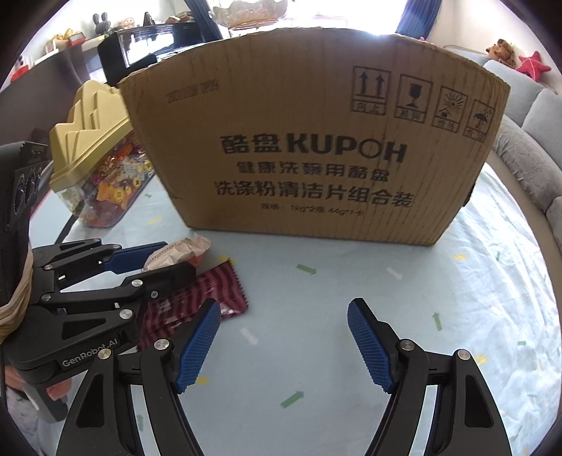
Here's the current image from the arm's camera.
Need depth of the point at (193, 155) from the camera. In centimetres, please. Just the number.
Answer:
12.1
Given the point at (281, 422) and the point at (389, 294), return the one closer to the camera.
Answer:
point at (281, 422)
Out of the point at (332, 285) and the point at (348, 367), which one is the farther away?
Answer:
point at (332, 285)
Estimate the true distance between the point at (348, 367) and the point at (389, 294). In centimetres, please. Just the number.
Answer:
6.0
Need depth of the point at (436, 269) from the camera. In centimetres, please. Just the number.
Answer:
14.6
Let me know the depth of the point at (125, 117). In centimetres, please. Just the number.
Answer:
19.6
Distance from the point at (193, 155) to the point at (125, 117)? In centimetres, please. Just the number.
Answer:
20.6
